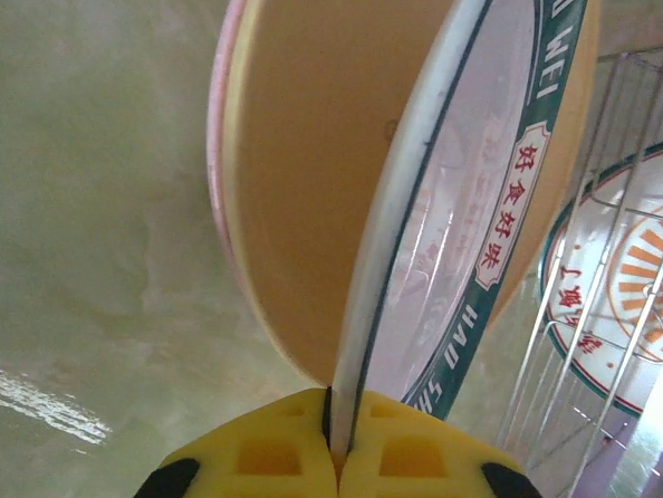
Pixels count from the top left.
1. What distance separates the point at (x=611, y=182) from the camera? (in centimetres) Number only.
25.5
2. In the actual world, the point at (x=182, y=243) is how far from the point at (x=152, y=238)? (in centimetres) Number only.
1.0
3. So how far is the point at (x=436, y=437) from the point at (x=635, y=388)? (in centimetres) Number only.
28.0
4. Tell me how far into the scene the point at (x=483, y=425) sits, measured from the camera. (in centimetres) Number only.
36.6
